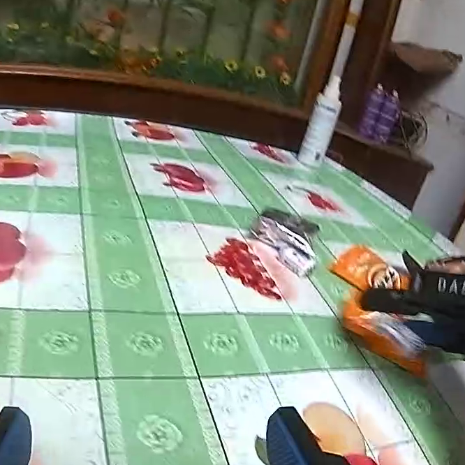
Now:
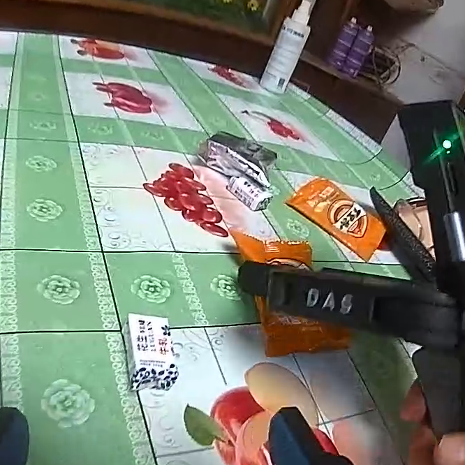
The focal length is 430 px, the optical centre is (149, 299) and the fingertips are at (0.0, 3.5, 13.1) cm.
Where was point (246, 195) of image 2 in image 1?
[294, 264]
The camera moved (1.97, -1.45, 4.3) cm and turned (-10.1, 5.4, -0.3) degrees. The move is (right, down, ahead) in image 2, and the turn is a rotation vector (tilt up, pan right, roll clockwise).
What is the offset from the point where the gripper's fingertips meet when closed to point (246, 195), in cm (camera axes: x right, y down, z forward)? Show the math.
Match in image 1: (294, 264)
Lens distortion: small
With the camera's turn undone = (294, 264) rotated by (10.1, -5.4, 0.3) degrees = (254, 188)
Disparity in x = 254 - 246 = 8 px, too small to triangulate
Depth by eye ≈ 33.7 cm
Right of the camera ≈ 7.9 cm
Down from the camera ≈ -8.5 cm
From the fingertips = (right, down, depth) - fingertips = (7.9, -8.5, 33.7) - (0.0, 3.5, 13.1) = (7.9, -12.0, 20.6) cm
If I closed now, would that point be between the fingertips? no
